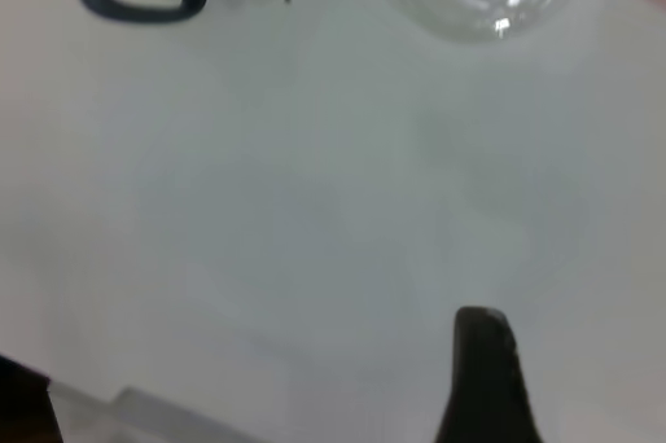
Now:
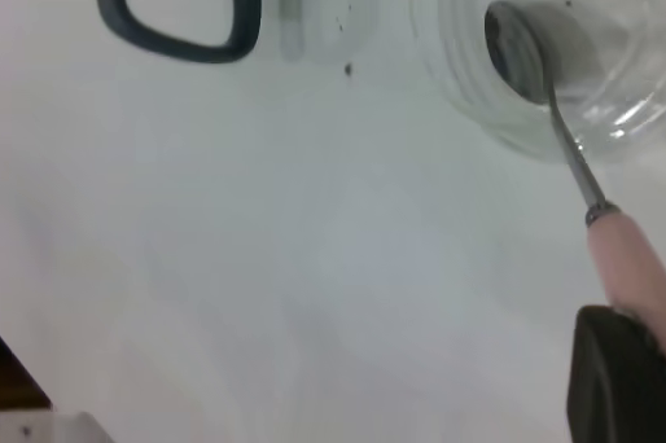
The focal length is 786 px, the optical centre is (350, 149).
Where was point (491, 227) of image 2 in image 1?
[434, 76]
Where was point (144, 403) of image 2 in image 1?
[179, 345]
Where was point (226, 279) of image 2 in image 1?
[227, 207]
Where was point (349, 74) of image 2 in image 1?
[288, 1]
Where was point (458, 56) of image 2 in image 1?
out of view
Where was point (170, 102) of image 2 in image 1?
[131, 80]
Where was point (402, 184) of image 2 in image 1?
[357, 71]
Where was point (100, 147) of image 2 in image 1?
[70, 143]
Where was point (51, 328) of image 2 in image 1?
[65, 324]
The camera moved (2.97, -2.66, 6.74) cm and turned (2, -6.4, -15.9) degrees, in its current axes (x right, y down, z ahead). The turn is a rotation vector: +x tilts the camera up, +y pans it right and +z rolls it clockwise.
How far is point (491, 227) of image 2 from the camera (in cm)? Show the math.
Match in image 1: (434, 76)
Lens distortion: small
With the camera's turn undone = (434, 76) rotated by (-2, 6.4, 15.9) degrees = (536, 141)
Shift in y = 141 - 227 = -86 px
Pixels from centre = 141 - 149 = -8 px
Depth = (focal length * move down - pixels from centre * move ahead) / shift = (786 * (-2.66) - (-8) * 6.74) / (-86) = (-2090.76 - (-53.92)) / (-86) = -2036.84 / (-86) = 23.7 cm
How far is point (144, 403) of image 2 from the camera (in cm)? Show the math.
Match in image 1: (179, 345)
Lens distortion: small
With the camera's turn undone = (179, 345) rotated by (-2, 6.4, 15.9) degrees = (217, 328)
Shift in y = 328 - 403 = -75 px
Pixels from centre = 328 - 149 = 179 px
Depth = (focal length * move down - pixels from centre * move ahead) / shift = (786 * (-2.66) - 179 * 6.74) / (-75) = (-2090.76 - 1206.46) / (-75) = -3297.22 / (-75) = 44.0 cm
